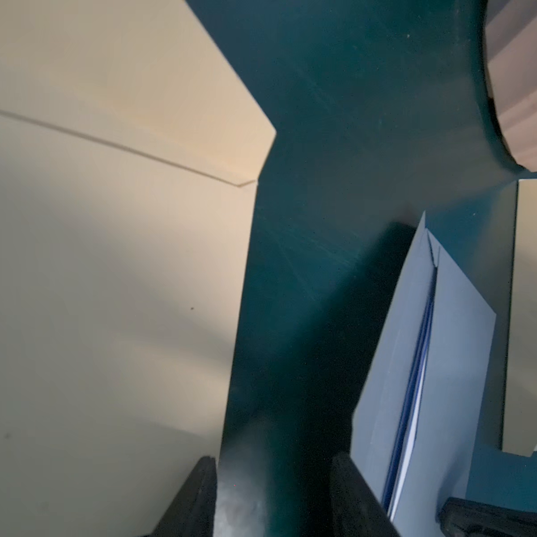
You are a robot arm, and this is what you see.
Would turning the camera to the right make the grey envelope at [453, 348] drift toward the edge of the frame? -> No
If a person described the grey envelope at [453, 348] as being to the left of the tan envelope at [35, 279] here, did they make an error? -> Yes
In a depth map from this camera where larger values mean farther, would the grey envelope at [453, 348] have a smaller value than the tan envelope at [35, 279]? -> No
Swiping the tan envelope at [35, 279] toward the gripper: left or right, from the camera's view? -> Right
